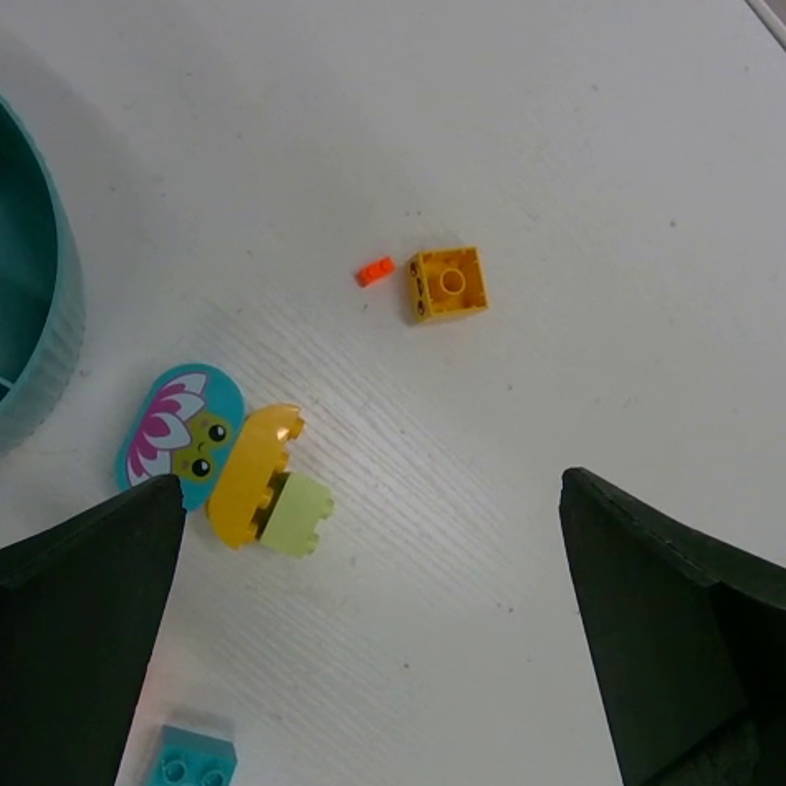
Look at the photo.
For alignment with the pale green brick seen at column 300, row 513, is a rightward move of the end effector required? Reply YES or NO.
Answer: NO
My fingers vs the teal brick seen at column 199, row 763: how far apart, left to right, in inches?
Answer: 2.9in left
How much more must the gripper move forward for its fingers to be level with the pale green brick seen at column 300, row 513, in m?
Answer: approx. 0.057m
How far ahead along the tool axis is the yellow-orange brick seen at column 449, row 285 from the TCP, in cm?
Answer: approx. 16.9cm
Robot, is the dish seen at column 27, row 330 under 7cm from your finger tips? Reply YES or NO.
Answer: NO
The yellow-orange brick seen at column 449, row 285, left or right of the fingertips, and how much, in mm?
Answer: 33mm right
